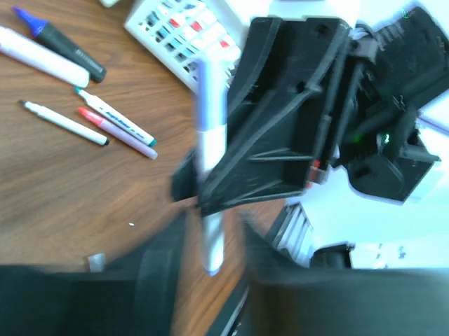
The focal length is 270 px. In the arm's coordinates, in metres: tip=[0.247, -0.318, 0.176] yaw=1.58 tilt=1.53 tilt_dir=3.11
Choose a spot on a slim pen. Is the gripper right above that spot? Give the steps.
Slim pen: at (41, 111)
Where the gripper would land: (213, 215)
Gap right in the image ≈ -0.080 m
Gap up in the image ≈ 0.131 m
Image right, in the arm's axes = (cos(yaw), sin(yaw)) = (cos(1.58), sin(1.58)) = (-0.009, 1.000)
Image up, in the arm's axes = (-sin(yaw), cos(yaw)) = (-1.000, -0.009)
Move = gap right · image right + gap up · image up = -0.080 · (-0.009, 1.000) + 0.131 · (-1.000, -0.009) = (-0.130, -0.081) m
Goal = tip + move = (0.247, -0.318) + (-0.130, -0.081) = (0.117, -0.399) m
Distance to move = √((-0.130)² + (-0.081)²) = 0.153 m
Lined up (within 0.02 m)? 0.153 ≥ 0.02, so no
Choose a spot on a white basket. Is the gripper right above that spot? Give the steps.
White basket: at (177, 29)
Where the gripper would land: (213, 215)
Gap right in the image ≈ -0.003 m
Gap up in the image ≈ 0.329 m
Image right, in the arm's axes = (cos(yaw), sin(yaw)) = (cos(1.58), sin(1.58)) = (-0.009, 1.000)
Image up, in the arm's axes = (-sin(yaw), cos(yaw)) = (-1.000, -0.009)
Move = gap right · image right + gap up · image up = -0.003 · (-0.009, 1.000) + 0.329 · (-1.000, -0.009) = (-0.329, -0.006) m
Goal = tip + move = (0.247, -0.318) + (-0.329, -0.006) = (-0.082, -0.324) m
Distance to move = √((-0.329)² + (-0.006)²) = 0.329 m
Lined up (within 0.02 m)? 0.329 ≥ 0.02, so no
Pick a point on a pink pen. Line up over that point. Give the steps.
Pink pen: at (100, 122)
Where the gripper would land: (213, 215)
Gap right in the image ≈ -0.028 m
Gap up in the image ≈ 0.158 m
Image right, in the arm's axes = (cos(yaw), sin(yaw)) = (cos(1.58), sin(1.58)) = (-0.009, 1.000)
Image up, in the arm's axes = (-sin(yaw), cos(yaw)) = (-1.000, -0.009)
Move = gap right · image right + gap up · image up = -0.028 · (-0.009, 1.000) + 0.158 · (-1.000, -0.009) = (-0.158, -0.029) m
Goal = tip + move = (0.247, -0.318) + (-0.158, -0.029) = (0.089, -0.347) m
Distance to move = √((-0.158)² + (-0.029)²) = 0.161 m
Lined up before the move (within 0.02 m)? 0.161 ≥ 0.02, so no
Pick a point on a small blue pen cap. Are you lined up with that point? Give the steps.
Small blue pen cap: at (36, 24)
Where the gripper would land: (213, 215)
Gap right in the image ≈ -0.123 m
Gap up in the image ≈ 0.215 m
Image right, in the arm's axes = (cos(yaw), sin(yaw)) = (cos(1.58), sin(1.58)) = (-0.009, 1.000)
Image up, in the arm's axes = (-sin(yaw), cos(yaw)) = (-1.000, -0.009)
Move = gap right · image right + gap up · image up = -0.123 · (-0.009, 1.000) + 0.215 · (-1.000, -0.009) = (-0.214, -0.125) m
Goal = tip + move = (0.247, -0.318) + (-0.214, -0.125) = (0.033, -0.443) m
Distance to move = √((-0.214)² + (-0.125)²) = 0.248 m
Lined up (within 0.02 m)? 0.248 ≥ 0.02, so no
